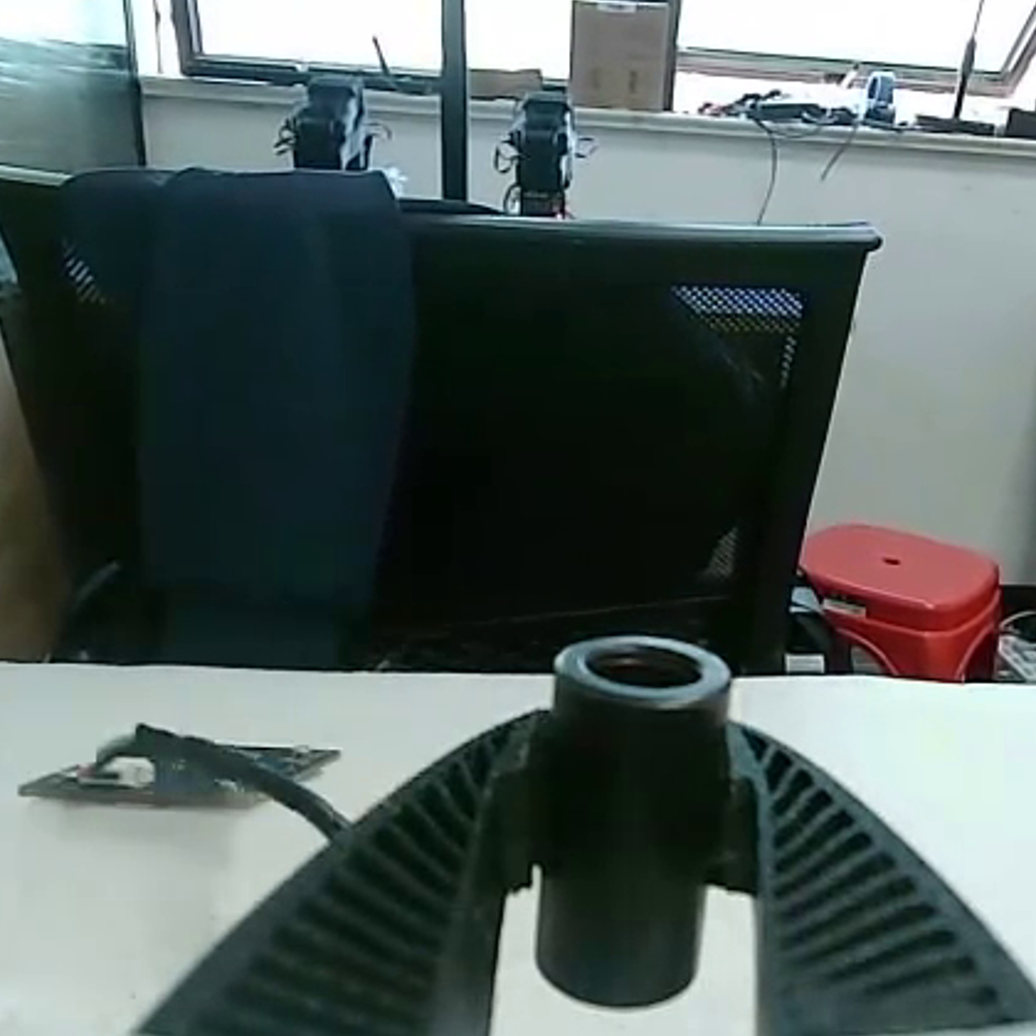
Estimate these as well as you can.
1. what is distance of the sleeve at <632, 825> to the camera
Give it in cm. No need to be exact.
13 cm
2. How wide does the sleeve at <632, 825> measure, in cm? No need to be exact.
2 cm
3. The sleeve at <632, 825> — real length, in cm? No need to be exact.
4 cm
